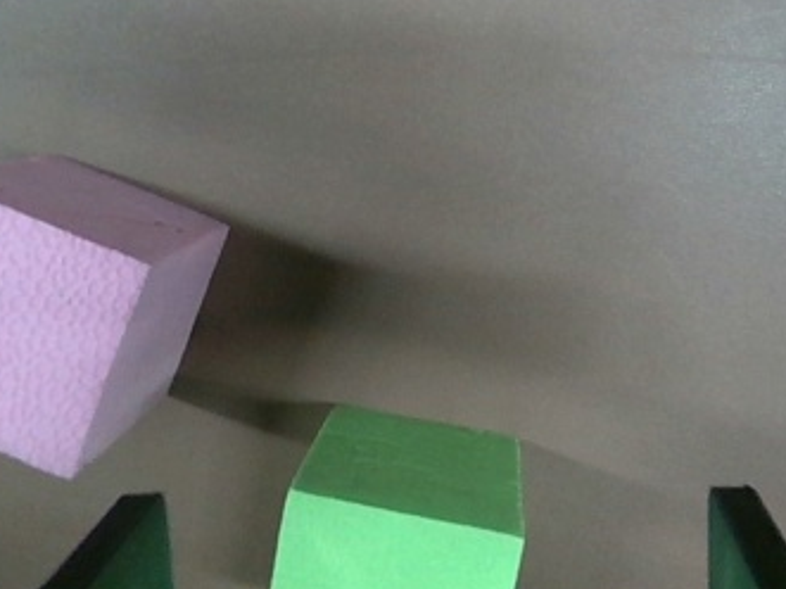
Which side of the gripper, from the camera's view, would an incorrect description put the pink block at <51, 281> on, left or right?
right
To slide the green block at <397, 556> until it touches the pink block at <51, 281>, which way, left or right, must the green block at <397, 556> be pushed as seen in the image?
left
